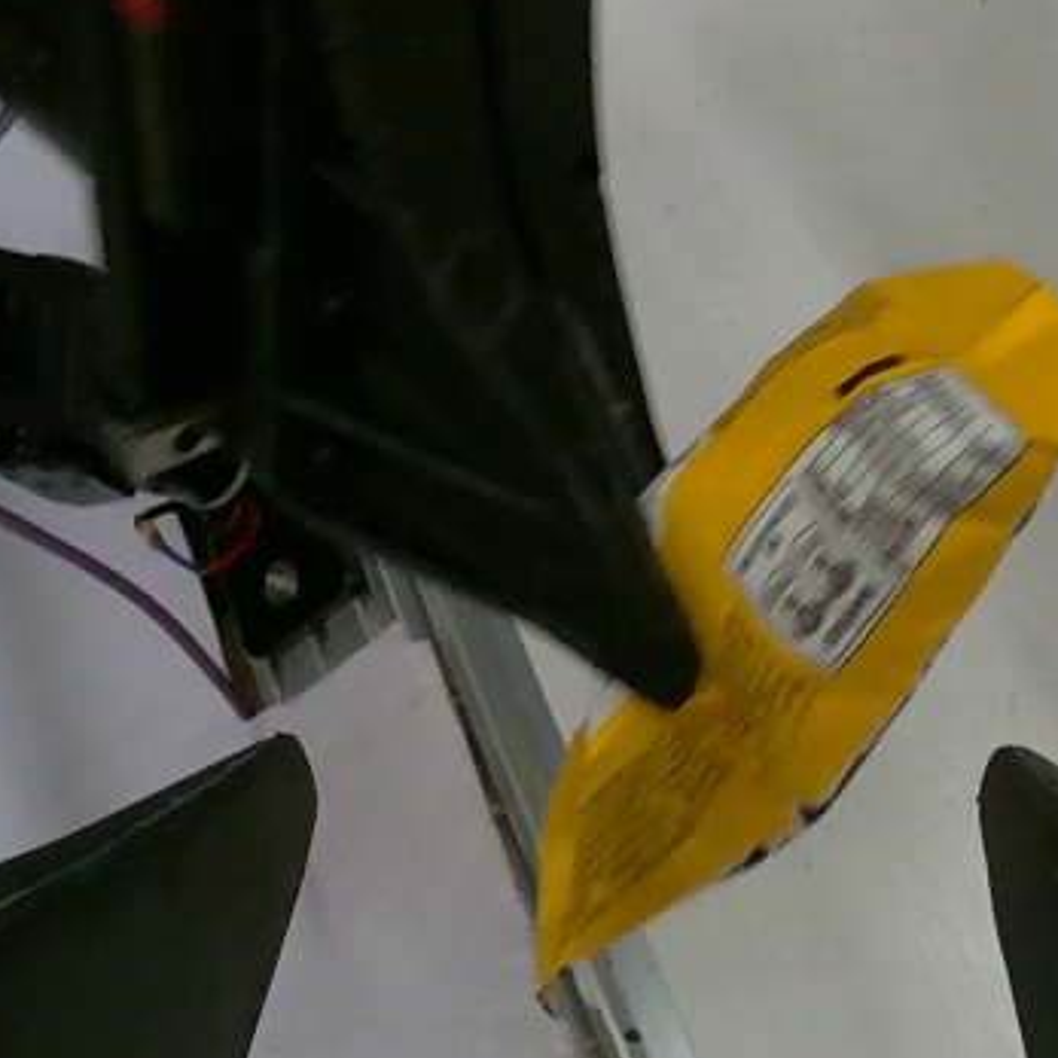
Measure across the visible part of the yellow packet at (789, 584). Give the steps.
Actual size ≈ 12.5 cm
Opposite edges: (540, 888), (1040, 280)
Apparent size = sqrt((1040 - 540)^2 + (888 - 280)^2) = 787 px
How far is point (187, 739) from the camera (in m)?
0.570
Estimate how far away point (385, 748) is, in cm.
50.0
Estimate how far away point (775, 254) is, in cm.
43.1
